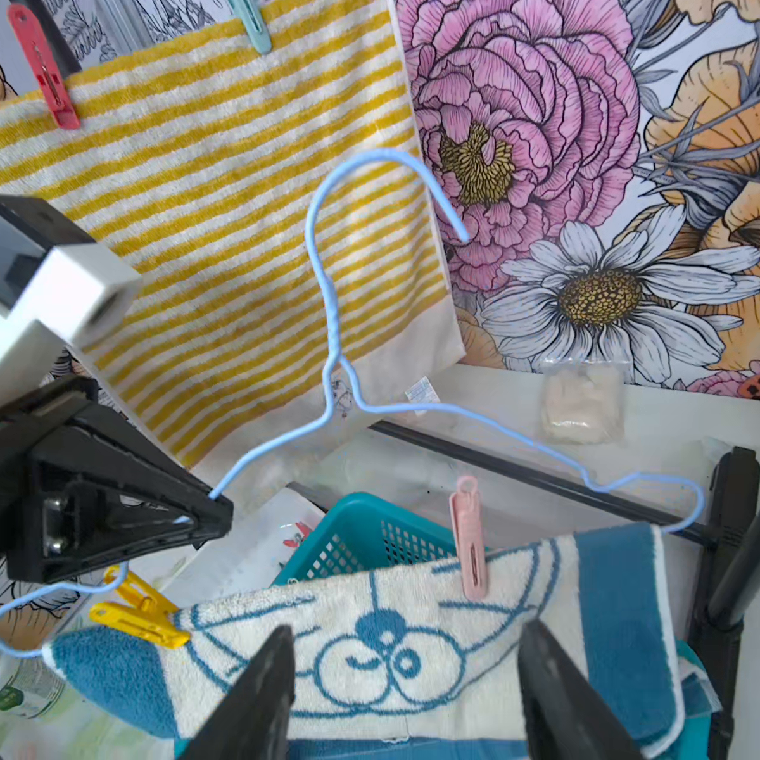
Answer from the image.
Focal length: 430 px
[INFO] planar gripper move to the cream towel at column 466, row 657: Right by 3.4 centimeters, then down by 15.1 centimeters.
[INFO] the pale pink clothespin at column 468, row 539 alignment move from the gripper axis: Right by 3.4 centimeters, then down by 8.6 centimeters.
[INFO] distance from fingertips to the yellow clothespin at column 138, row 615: 20.5 centimeters.
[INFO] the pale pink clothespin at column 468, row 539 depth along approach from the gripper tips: 11.9 centimeters.
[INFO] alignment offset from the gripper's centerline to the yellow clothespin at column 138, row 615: Left by 14.5 centimeters, then down by 11.2 centimeters.
